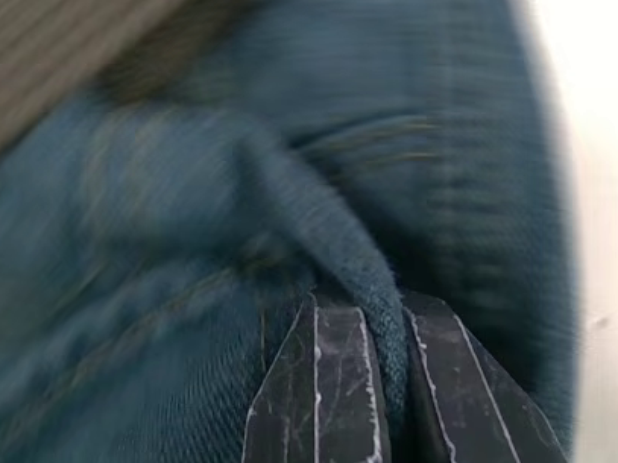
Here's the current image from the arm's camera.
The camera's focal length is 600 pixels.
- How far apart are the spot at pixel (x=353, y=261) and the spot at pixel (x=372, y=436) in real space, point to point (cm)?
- 3.0 cm
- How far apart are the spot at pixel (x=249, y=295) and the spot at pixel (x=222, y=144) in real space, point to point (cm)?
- 2.7 cm
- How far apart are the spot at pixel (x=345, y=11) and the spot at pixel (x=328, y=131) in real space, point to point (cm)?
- 2.7 cm
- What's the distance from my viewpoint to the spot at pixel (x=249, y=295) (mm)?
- 99 mm
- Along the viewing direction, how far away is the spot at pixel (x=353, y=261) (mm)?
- 86 mm
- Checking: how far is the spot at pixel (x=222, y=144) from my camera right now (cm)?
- 10.5 cm
